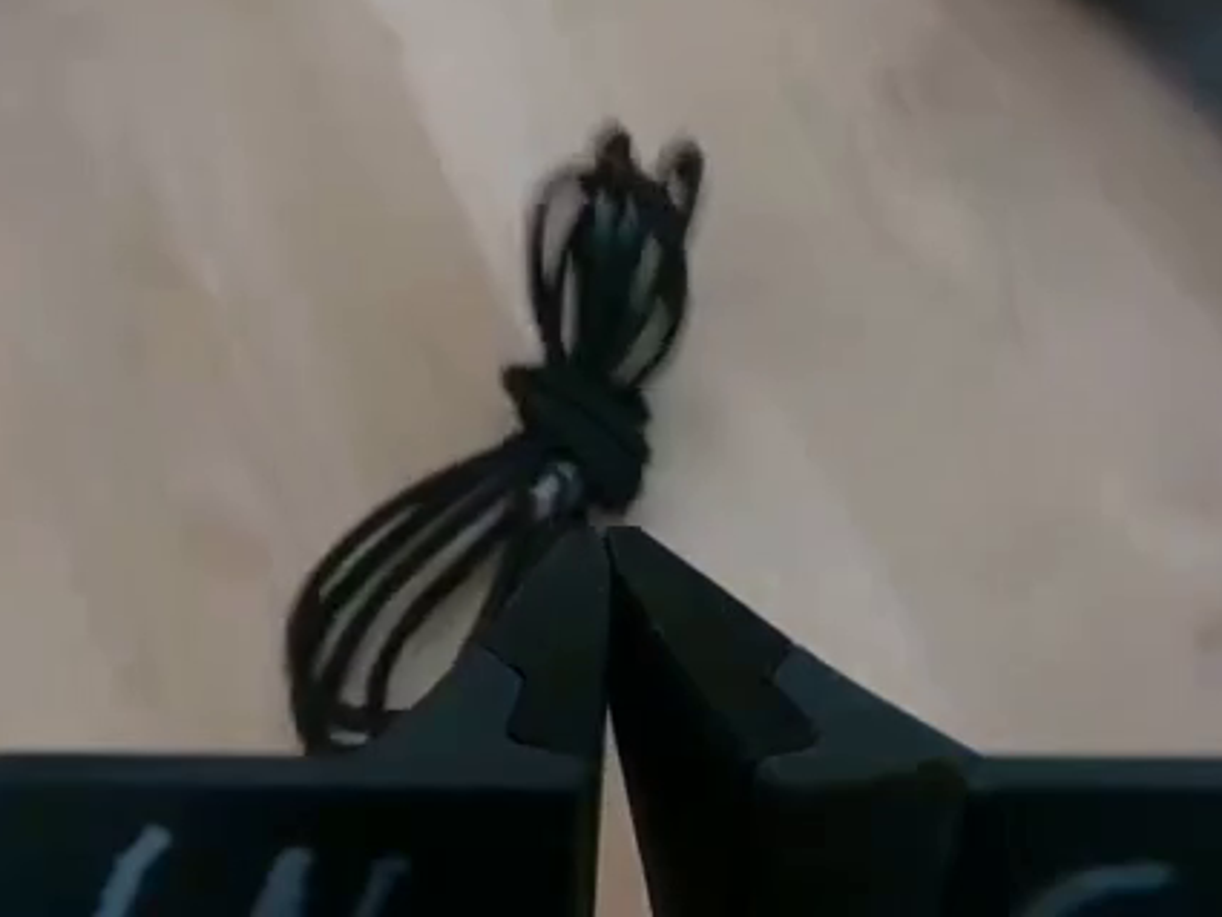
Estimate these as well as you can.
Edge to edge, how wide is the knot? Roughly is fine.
Approximately 2 cm
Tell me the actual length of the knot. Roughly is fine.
Approximately 3 cm
